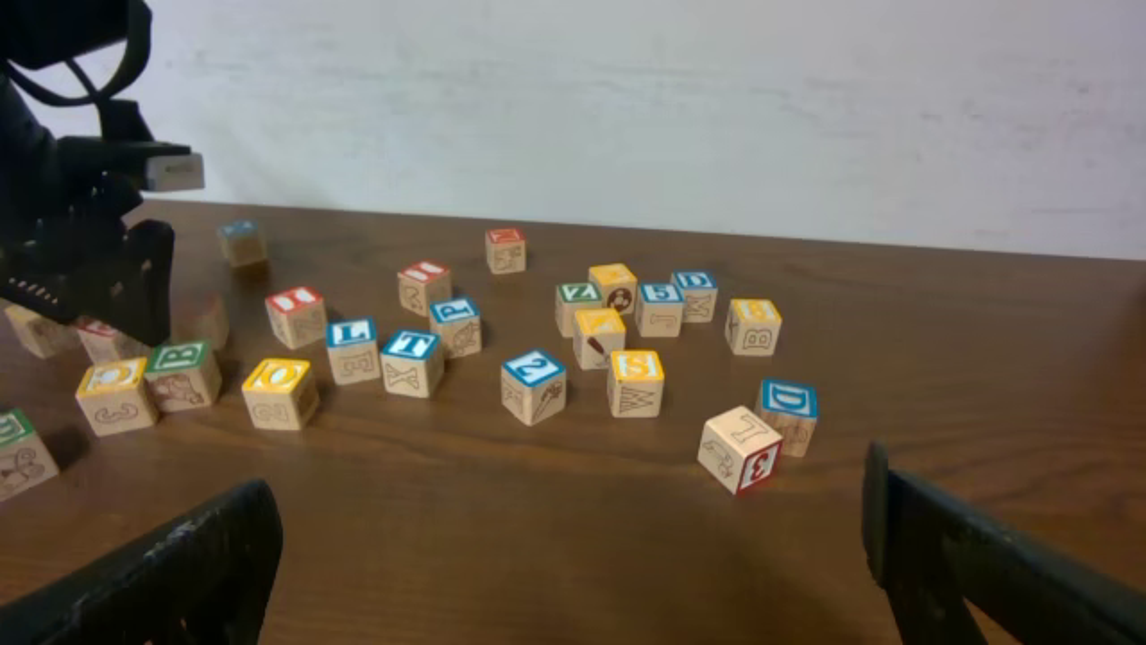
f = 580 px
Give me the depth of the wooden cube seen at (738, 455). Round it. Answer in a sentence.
The depth is 0.30 m.

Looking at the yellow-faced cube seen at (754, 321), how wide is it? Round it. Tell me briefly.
About 0.04 m across.

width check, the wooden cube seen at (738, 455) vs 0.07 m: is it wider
No.

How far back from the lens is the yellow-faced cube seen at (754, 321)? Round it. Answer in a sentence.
Its depth is about 0.41 m.

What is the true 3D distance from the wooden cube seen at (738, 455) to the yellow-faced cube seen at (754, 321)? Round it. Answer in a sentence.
They're about 0.13 m apart.

